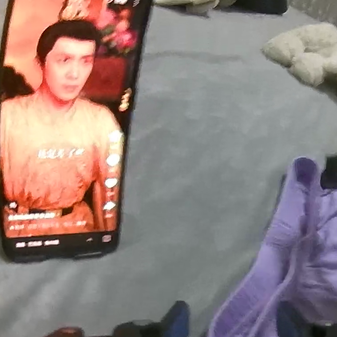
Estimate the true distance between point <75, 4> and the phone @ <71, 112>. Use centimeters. Approx. 5.8 centimeters.
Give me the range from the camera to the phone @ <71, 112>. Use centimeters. Approx. 17.1 centimeters.
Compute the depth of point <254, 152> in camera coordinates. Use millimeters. Approx. 320 millimeters.
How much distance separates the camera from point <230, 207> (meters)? Approx. 0.254 meters.
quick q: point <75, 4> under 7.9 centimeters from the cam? No.
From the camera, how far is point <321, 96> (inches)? Approx. 20.2 inches.
